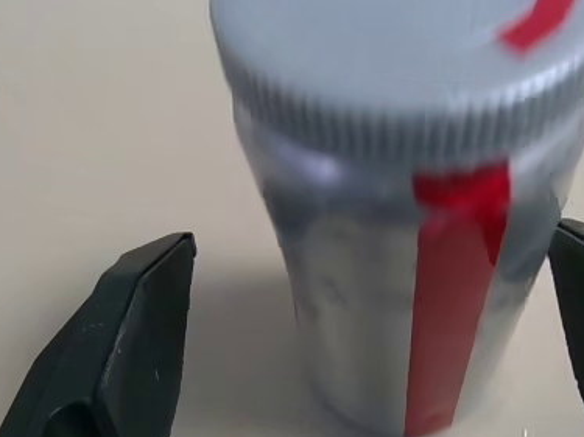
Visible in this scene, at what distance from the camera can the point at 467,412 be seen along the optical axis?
15.3cm

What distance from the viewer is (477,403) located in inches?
6.01

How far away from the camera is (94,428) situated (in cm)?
8.1

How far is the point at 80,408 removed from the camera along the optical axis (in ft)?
0.261

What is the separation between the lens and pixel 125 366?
88 millimetres

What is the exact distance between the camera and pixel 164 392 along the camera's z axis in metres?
0.102

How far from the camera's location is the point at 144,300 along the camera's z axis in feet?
0.316
